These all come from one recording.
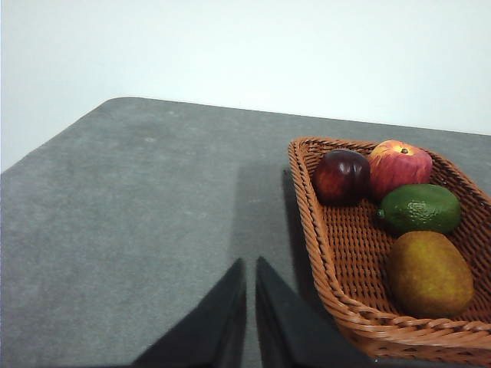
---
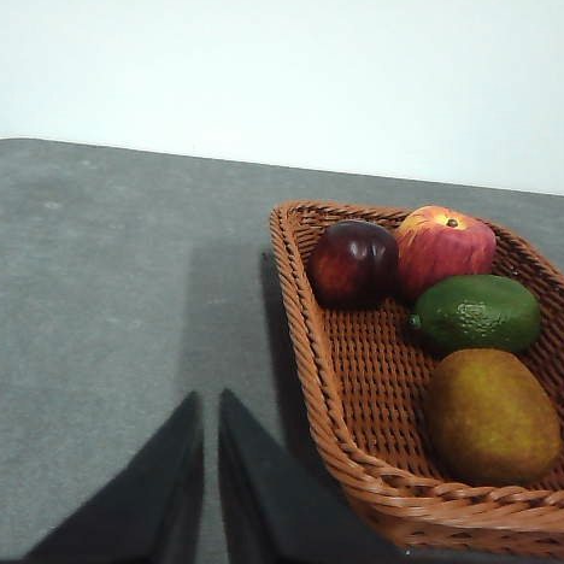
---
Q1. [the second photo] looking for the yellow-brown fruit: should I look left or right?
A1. right

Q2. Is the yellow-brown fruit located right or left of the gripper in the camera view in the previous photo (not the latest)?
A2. right

